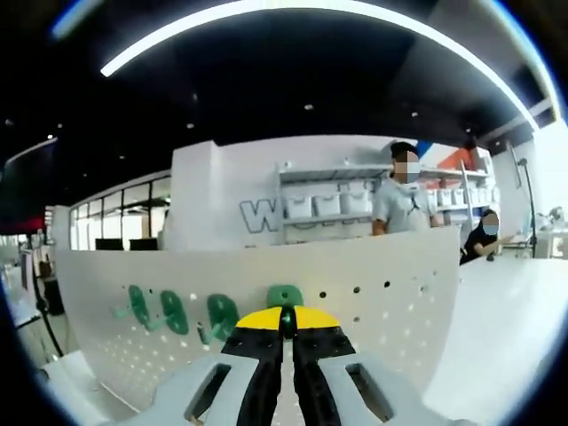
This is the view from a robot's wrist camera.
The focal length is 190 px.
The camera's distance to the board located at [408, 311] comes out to 0.12 meters.
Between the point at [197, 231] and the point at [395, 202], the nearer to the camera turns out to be the point at [395, 202].
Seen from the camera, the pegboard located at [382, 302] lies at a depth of 0.13 meters.
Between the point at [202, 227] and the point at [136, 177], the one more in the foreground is the point at [202, 227].
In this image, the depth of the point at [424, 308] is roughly 0.12 meters.
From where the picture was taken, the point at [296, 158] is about 2.68 meters away.
